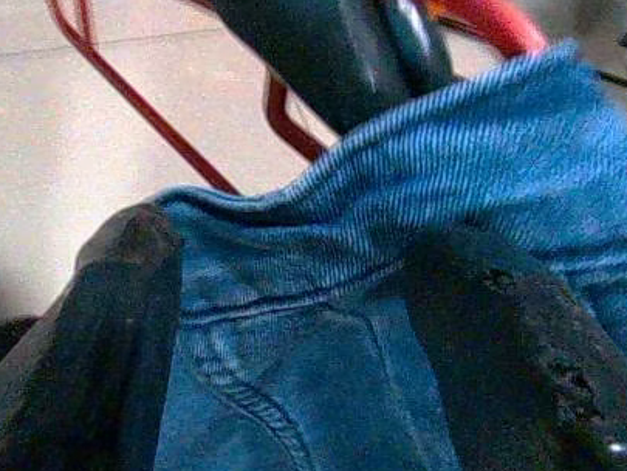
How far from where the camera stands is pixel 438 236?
3.72 inches

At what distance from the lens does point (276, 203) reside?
0.353ft

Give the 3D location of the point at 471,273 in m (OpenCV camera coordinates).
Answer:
(0.020, 0.005, 0.084)

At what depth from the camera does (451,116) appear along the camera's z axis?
105mm

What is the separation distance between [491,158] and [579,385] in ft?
0.162

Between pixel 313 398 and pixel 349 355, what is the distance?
16 millimetres

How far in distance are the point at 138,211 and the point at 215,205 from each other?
20 millimetres

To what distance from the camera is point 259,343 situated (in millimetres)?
130

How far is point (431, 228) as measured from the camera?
0.339 ft

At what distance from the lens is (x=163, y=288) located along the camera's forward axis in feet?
0.266

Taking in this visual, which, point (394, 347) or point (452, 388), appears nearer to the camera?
point (452, 388)

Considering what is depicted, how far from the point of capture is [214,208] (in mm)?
113

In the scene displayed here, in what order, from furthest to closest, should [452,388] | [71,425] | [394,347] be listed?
[394,347] → [452,388] → [71,425]

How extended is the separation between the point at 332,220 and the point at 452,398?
0.036 m

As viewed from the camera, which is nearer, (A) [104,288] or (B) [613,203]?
(A) [104,288]

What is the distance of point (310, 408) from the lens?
137mm

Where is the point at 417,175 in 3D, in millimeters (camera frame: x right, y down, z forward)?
(17, -10, 109)

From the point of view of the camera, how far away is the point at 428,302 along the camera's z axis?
96 millimetres

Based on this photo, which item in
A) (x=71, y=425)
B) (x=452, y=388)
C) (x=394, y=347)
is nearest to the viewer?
(x=71, y=425)

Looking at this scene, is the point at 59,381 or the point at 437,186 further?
the point at 437,186

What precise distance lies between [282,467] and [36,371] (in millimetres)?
98

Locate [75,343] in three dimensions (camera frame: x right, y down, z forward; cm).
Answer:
(-2.5, 1.1, 6.5)

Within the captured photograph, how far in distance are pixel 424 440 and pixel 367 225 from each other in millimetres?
51
